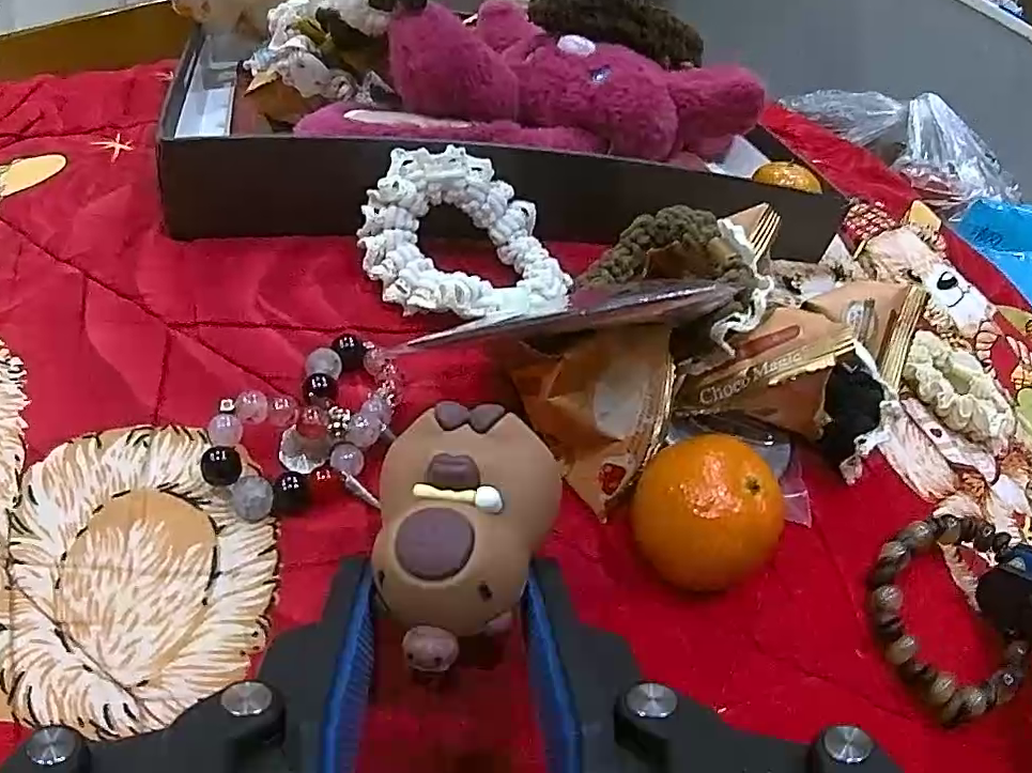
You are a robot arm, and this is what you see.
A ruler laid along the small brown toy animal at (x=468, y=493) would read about 5.0 cm.
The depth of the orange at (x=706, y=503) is 13.9 cm.
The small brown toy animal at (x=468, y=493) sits 11.3 cm from the camera.
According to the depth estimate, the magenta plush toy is 23.8 cm from the camera.
